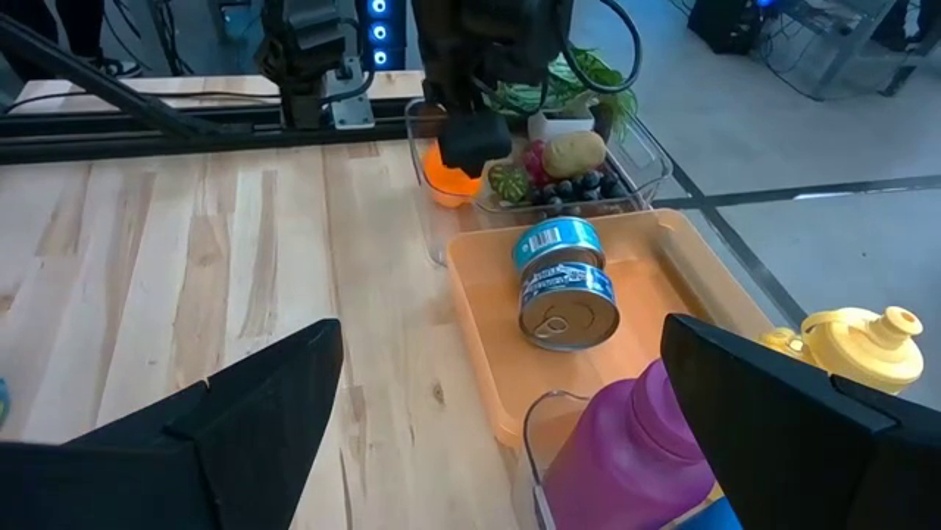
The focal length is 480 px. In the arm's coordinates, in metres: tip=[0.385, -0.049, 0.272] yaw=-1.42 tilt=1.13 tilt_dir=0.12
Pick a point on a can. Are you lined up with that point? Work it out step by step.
Can: pixel (569, 317)
Going straight down, the gripper lands: below the image
Offset right in the image: about 0.091 m
Offset up in the image: about 0.191 m
Image right, in the arm's axes = (cos(yaw), sin(yaw)) = (cos(-1.42), sin(-1.42)) = (0.150, -0.989)
Image up, in the arm's axes = (-sin(yaw), cos(yaw)) = (0.989, 0.150)
Move = offset right * image right + offset up * image up = 0.091 * (0.150, -0.989) + 0.191 * (0.989, 0.150) = (0.203, -0.061) m
Goal = tip + move = (0.385, -0.049) + (0.203, -0.061) = (0.588, -0.110) m
Distance to move = sqrt(0.203^2 + (-0.061)^2) = 0.212 m
Lined up (within 0.02 m)? 0.212 >= 0.02, so no
